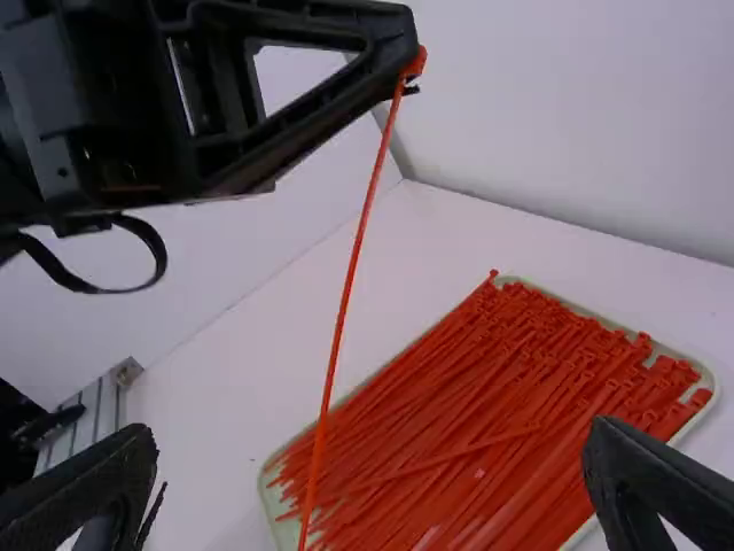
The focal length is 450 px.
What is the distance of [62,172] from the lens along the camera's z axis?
0.113m

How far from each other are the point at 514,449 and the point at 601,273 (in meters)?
0.236

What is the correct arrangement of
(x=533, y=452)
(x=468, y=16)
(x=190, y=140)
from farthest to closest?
(x=468, y=16)
(x=533, y=452)
(x=190, y=140)

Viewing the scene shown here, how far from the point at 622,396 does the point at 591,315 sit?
10.6 centimetres

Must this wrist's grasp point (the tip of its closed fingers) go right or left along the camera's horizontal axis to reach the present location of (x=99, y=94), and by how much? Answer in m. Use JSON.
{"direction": "left", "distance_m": 0.070}

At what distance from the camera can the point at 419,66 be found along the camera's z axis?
0.448 ft

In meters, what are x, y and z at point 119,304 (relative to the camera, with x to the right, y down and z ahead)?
(-0.420, 0.040, 0.755)

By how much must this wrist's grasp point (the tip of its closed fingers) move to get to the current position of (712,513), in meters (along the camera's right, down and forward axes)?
(0.046, -0.003, -0.034)

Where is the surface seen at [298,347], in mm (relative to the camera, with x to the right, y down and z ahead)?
(-100, 95, 646)

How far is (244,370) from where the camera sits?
66.2cm

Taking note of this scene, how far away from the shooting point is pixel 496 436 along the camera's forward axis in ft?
1.265

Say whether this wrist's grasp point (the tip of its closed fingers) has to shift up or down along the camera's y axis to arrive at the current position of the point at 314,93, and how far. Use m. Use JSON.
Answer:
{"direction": "up", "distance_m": 0.090}

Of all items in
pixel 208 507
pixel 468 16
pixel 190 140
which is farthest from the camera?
pixel 468 16

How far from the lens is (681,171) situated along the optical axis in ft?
1.428

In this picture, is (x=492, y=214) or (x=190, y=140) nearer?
(x=190, y=140)

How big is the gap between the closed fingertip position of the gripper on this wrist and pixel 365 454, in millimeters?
376

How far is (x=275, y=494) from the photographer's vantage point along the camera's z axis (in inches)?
18.21

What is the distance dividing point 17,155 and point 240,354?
23.14 inches

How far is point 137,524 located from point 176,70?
11.5cm

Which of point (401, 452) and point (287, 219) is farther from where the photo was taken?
point (287, 219)

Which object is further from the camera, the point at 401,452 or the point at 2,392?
the point at 2,392

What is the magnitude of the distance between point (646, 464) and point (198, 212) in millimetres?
781

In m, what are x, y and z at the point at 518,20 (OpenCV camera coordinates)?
(0.165, -0.285, 0.488)

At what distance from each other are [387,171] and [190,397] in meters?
0.546

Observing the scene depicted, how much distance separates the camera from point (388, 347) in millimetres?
560

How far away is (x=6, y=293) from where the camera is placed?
0.681m

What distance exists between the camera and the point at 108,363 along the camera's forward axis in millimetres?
777
